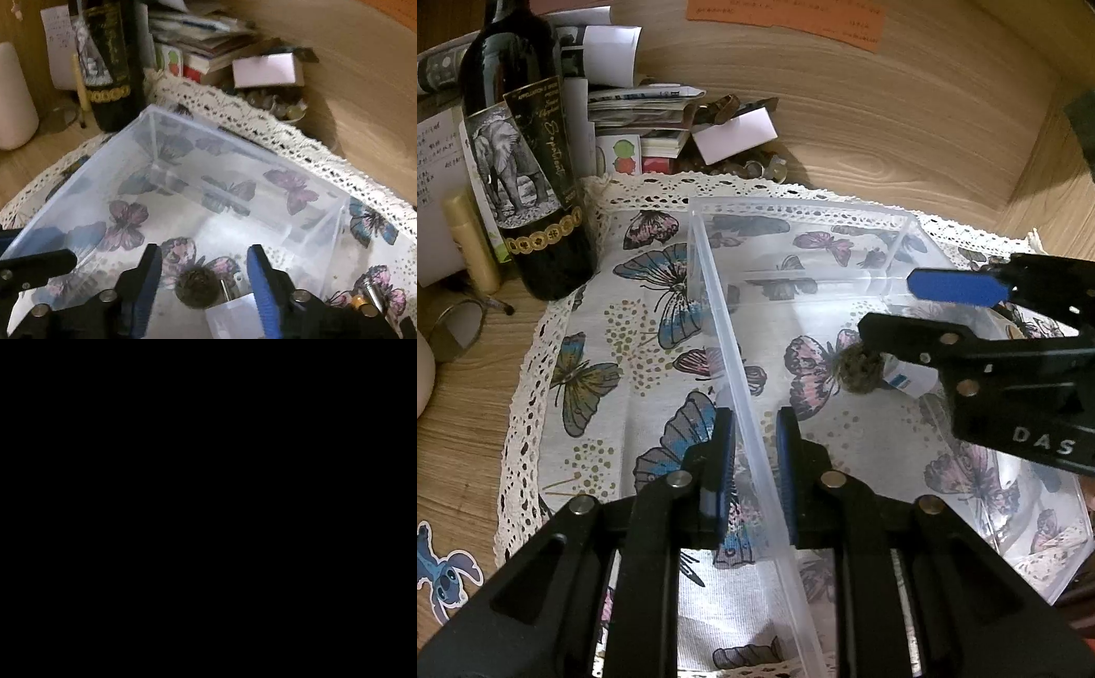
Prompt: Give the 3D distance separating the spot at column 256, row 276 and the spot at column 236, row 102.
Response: Just about 192 mm.

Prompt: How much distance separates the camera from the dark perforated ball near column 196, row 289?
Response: The dark perforated ball near column 196, row 289 sits about 155 mm away.

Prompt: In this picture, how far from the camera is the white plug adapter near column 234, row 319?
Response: 119 mm.

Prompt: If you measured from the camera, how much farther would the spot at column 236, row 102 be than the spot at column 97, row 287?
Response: The spot at column 236, row 102 is 98 mm farther back.

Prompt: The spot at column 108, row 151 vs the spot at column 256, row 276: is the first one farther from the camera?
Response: yes

